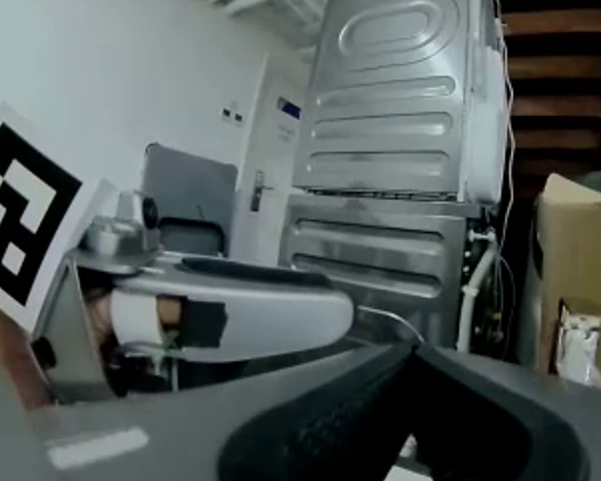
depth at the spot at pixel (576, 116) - 119.1 cm.
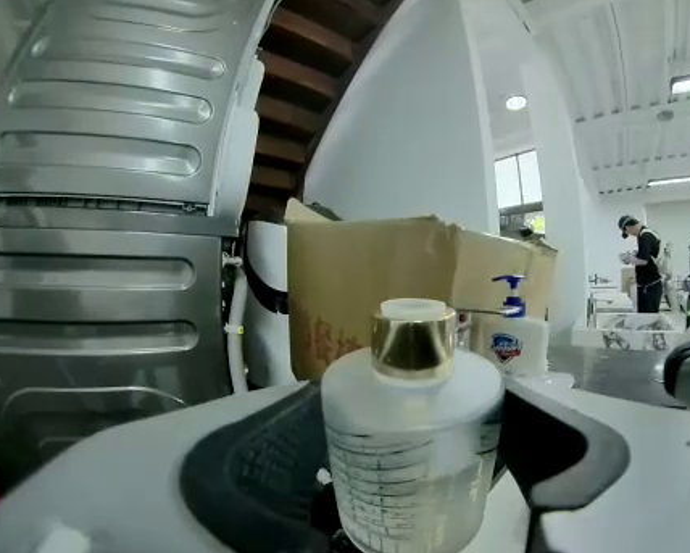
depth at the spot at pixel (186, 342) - 36.2 cm.
